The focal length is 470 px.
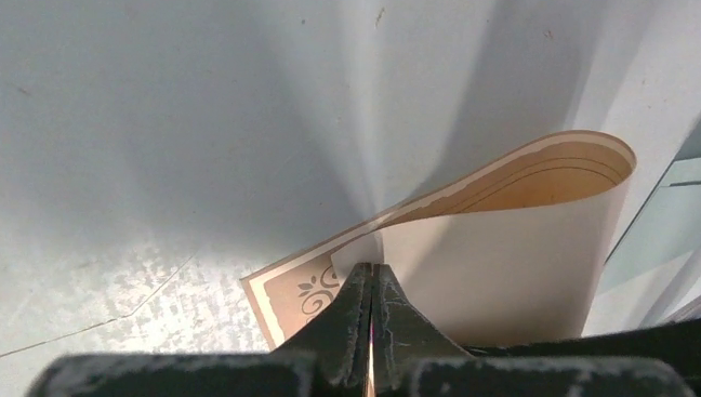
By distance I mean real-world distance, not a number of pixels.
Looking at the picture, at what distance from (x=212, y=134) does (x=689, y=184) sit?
30.0 centimetres

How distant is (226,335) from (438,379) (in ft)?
0.383

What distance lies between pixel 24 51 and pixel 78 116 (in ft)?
0.041

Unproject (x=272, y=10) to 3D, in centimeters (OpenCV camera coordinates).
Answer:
(-1.4, -3.5, 8.9)

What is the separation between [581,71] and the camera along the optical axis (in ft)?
0.494

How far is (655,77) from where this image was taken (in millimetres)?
178

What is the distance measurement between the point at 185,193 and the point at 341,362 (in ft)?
0.172

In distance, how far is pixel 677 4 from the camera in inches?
6.17

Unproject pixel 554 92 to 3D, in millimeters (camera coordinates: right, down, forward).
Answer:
(67, -35, 150)

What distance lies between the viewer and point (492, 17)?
0.118 metres

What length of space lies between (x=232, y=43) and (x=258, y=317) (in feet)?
0.269

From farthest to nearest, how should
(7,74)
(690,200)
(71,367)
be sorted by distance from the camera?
(690,200) → (7,74) → (71,367)

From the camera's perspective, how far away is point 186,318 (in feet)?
0.409

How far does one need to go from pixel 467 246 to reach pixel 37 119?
0.418 feet

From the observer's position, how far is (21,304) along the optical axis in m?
0.098

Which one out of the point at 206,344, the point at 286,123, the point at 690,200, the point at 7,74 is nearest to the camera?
the point at 7,74

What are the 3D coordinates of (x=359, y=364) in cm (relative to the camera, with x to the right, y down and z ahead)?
(0.2, 2.6, 7.3)

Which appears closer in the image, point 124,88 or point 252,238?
point 124,88

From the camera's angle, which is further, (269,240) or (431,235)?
(431,235)

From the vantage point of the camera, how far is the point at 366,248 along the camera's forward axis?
5.75 inches

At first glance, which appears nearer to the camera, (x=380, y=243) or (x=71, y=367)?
(x=71, y=367)

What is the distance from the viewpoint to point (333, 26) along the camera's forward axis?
0.097 meters

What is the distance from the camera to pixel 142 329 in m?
0.119
